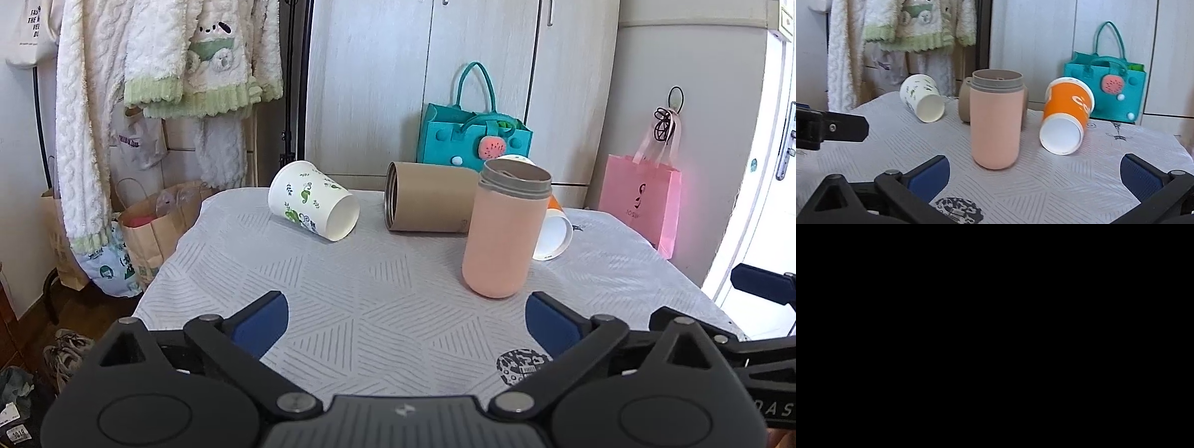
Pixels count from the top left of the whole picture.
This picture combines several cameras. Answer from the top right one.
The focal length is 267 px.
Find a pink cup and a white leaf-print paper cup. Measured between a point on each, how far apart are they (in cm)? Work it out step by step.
Pink cup: at (996, 120), depth ≈ 28.8 cm
White leaf-print paper cup: at (922, 102), depth ≈ 40.4 cm
Difference across the image ≈ 14.0 cm
Depth difference = 40.4 − 28.8 = 11.6 cm
Distance = √(difference across the image² + depth difference²) = √(14.0² + 11.6²) = 18.2 cm
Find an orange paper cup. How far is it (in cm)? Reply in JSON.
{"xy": [1066, 120], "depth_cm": 34.9}
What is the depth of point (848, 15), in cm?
80.5
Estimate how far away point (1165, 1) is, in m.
0.979
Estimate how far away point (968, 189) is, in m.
0.268
